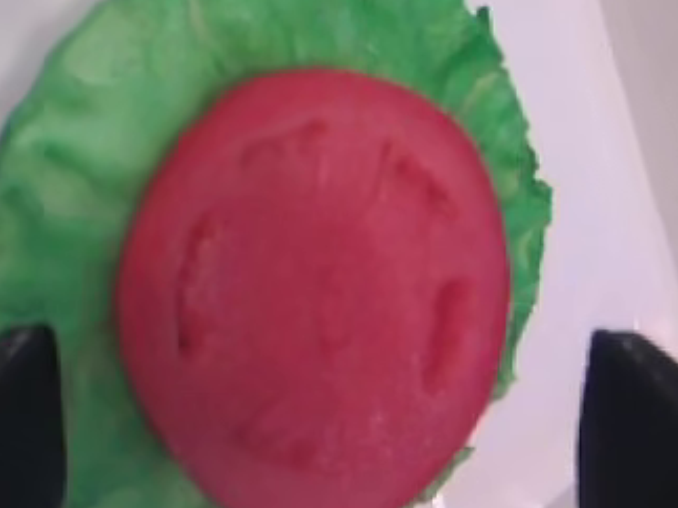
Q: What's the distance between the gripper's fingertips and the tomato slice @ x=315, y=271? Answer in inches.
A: 1.9
